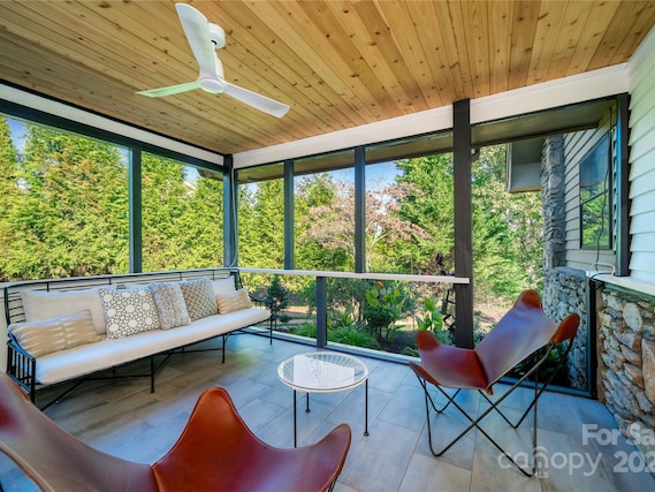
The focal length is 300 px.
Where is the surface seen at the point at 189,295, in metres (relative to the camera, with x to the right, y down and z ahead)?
(-1.61, 0.58, 3.53)

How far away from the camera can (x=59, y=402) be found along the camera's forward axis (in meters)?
2.57

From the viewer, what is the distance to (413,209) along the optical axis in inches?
187

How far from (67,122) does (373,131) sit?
3.33m

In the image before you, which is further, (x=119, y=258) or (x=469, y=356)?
(x=119, y=258)

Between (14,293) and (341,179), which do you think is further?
(341,179)

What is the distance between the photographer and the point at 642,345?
6.14ft

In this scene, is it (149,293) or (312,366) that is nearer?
(312,366)

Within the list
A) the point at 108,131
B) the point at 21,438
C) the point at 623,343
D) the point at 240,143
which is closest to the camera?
the point at 21,438

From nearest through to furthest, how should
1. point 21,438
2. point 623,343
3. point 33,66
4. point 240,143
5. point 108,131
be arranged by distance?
point 21,438 < point 623,343 < point 33,66 < point 108,131 < point 240,143

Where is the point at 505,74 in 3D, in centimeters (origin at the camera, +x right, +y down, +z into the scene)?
(155, -149, 258)

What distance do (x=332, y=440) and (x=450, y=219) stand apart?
4.02m

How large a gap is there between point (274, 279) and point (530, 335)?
11.0ft

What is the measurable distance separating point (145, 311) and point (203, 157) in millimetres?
2578

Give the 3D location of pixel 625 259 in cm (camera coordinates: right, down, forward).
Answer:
(236, 11, 232)

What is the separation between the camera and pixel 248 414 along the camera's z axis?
2409 mm

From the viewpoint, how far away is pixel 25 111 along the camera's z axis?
2914mm

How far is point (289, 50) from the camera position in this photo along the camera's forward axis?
90.3 inches

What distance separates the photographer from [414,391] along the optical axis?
272cm

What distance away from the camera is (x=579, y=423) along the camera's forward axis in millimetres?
2195

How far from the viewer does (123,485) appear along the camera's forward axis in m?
1.04

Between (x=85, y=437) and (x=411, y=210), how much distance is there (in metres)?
4.42

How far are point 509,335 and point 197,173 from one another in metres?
4.69
